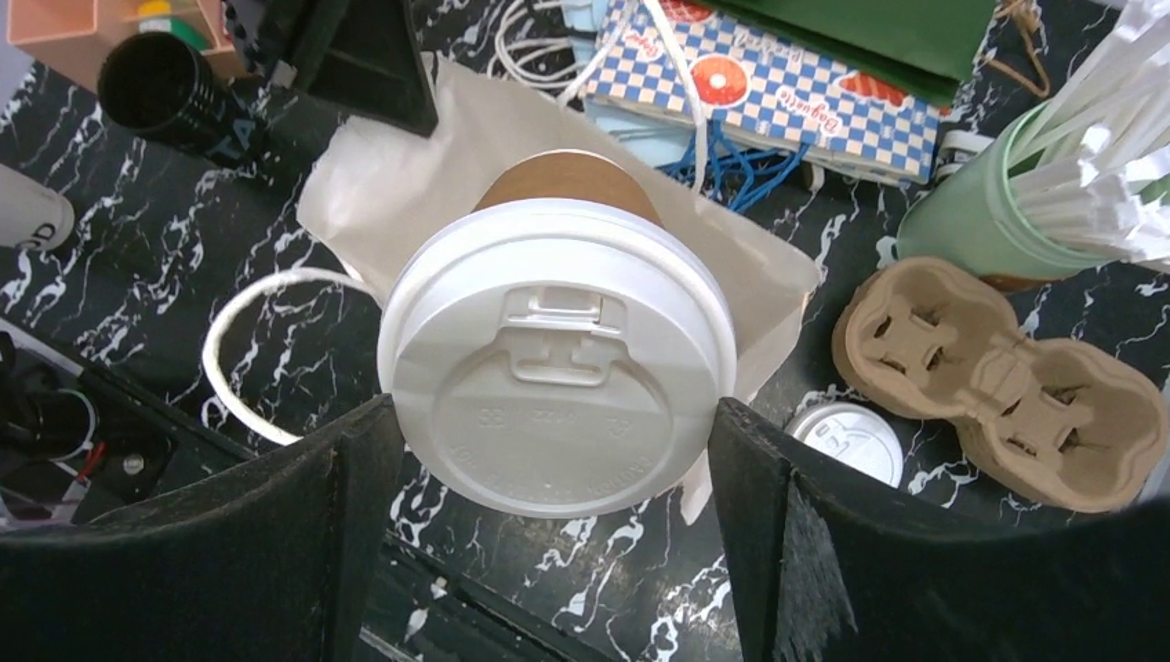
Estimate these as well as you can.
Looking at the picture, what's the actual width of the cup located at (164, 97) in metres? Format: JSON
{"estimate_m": 0.076}
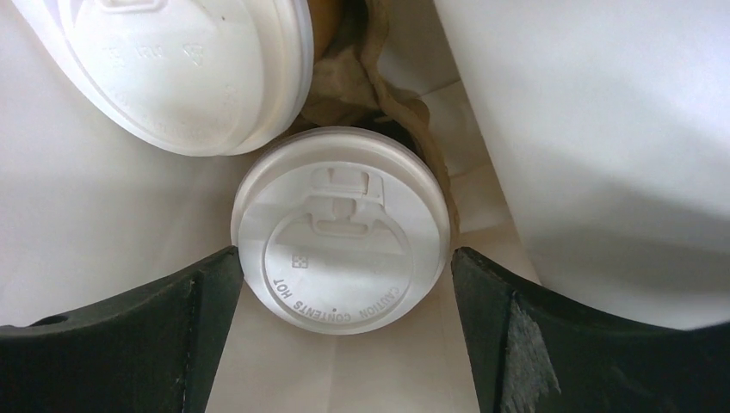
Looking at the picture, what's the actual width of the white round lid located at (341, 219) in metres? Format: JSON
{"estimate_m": 0.080}
